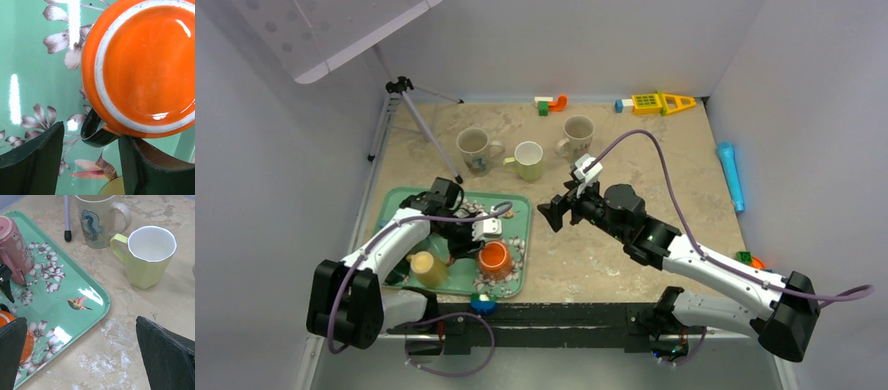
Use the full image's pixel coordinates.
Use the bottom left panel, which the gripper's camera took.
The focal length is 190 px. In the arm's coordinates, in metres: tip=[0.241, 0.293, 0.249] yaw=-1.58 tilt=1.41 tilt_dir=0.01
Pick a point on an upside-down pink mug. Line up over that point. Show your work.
Upside-down pink mug: pixel (7, 238)
Spot straight below the gripper: (96, 384)
Offset right in the picture ~ -0.156 m
Offset up in the picture ~ 0.245 m
Picture right, in the arm's axes = (cos(yaw), sin(yaw)) = (cos(-1.58), sin(-1.58)) = (-0.009, -1.000)
Picture up, in the arm's axes = (-sin(yaw), cos(yaw)) = (1.000, -0.009)
Move = offset right * picture right + offset up * picture up = -0.156 * (-0.009, -1.000) + 0.245 * (1.000, -0.009) = (0.246, 0.154) m
Target = tip + move = (0.241, 0.293) + (0.246, 0.154) = (0.487, 0.447) m
Length of the move = sqrt(0.246**2 + 0.154**2) = 0.290 m
Already lined up (within 0.02 m)? 0.290 >= 0.02, so no
